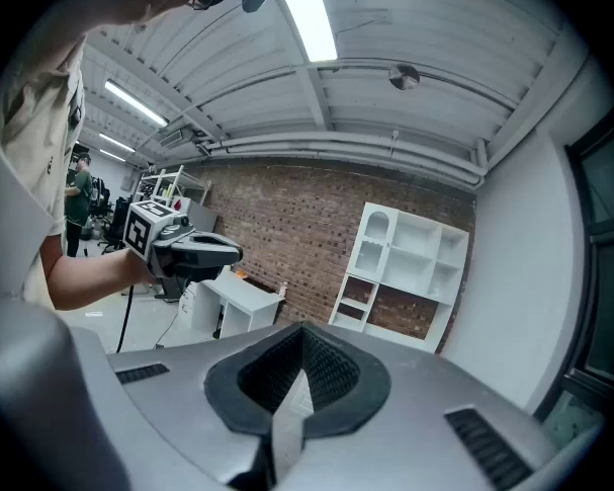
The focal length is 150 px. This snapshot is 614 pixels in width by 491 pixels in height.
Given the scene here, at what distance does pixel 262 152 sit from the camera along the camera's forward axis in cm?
203.4

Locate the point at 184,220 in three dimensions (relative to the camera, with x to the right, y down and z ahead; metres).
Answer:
(-0.214, -0.045, 0.223)

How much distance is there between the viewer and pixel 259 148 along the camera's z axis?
76.76 inches

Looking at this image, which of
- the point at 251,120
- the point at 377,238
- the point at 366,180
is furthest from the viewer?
the point at 251,120

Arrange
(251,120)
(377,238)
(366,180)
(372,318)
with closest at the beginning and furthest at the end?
(377,238) → (372,318) → (366,180) → (251,120)

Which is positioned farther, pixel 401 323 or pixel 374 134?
pixel 374 134

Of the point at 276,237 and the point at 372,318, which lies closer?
the point at 372,318

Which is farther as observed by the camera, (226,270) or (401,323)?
(226,270)

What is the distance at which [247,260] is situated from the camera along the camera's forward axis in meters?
2.06

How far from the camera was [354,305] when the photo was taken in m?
1.30

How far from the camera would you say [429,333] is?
3.864 feet

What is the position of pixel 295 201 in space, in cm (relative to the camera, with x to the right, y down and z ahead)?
(-14.4, -56.9, 195.1)

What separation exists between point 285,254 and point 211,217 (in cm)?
143.4

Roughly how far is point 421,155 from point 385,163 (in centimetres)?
40.1

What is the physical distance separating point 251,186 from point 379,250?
2.02m

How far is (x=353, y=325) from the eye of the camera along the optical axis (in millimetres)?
1379

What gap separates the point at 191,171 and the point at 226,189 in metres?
1.62

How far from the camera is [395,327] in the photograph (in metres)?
1.40

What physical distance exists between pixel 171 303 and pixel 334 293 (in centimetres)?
243.2

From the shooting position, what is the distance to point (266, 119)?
1.85 meters

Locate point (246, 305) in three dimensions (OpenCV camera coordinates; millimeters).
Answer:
(-555, 547, 1288)

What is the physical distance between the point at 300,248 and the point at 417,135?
1.96m

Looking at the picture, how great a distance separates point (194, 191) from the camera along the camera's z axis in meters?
2.71
